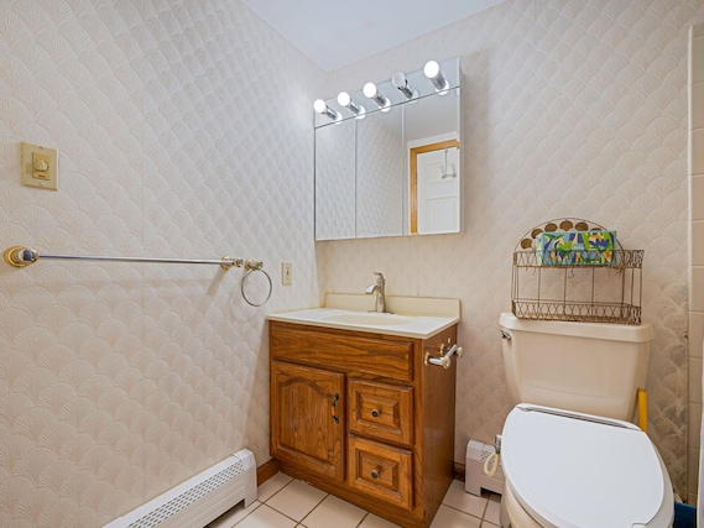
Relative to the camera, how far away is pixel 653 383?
1.26 m

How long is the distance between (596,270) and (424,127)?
97cm

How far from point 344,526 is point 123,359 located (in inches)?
40.9

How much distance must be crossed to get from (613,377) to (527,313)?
1.20 feet

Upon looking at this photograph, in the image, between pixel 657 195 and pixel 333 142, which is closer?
pixel 657 195

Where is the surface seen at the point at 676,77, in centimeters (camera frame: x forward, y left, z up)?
(121, -117, 67)

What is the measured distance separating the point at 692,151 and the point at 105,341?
206 centimetres

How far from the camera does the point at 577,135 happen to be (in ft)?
4.51

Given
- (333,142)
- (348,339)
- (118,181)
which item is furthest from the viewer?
(333,142)

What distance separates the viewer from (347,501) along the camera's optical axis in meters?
1.47

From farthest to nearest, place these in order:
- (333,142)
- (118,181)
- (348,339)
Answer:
1. (333,142)
2. (348,339)
3. (118,181)

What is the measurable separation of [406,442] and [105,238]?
4.09 feet

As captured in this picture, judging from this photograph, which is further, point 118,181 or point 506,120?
point 506,120

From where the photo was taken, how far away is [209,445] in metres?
1.40

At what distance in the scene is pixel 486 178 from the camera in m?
1.56

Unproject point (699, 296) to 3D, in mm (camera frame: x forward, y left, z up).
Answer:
(1146, -1189, -109)

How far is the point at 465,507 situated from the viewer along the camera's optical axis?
143 centimetres

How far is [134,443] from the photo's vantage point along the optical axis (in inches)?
46.3

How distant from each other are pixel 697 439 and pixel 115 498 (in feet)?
6.52

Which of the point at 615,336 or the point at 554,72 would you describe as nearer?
the point at 615,336

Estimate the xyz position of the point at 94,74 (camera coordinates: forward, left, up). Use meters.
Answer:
(1.07, 0.80, 0.59)

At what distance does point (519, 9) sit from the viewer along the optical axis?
1476mm

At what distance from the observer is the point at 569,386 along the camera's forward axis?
1.22 m
